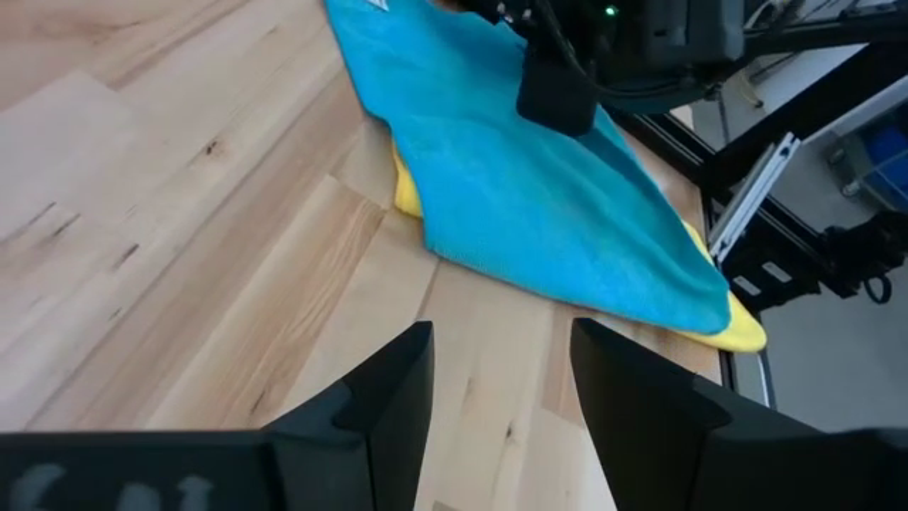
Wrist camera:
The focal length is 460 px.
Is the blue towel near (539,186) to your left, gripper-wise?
no

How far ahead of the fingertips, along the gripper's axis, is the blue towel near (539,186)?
26.8 cm

